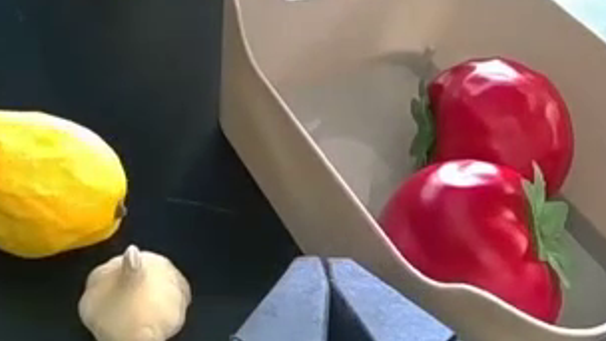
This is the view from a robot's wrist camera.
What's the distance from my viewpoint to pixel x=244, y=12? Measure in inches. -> 11.0
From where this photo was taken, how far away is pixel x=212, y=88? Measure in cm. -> 32.0
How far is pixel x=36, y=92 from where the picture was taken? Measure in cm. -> 29.0
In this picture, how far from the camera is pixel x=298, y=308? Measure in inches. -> 3.3
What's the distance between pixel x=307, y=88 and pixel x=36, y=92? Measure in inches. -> 5.1
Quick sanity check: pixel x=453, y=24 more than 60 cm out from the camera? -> no
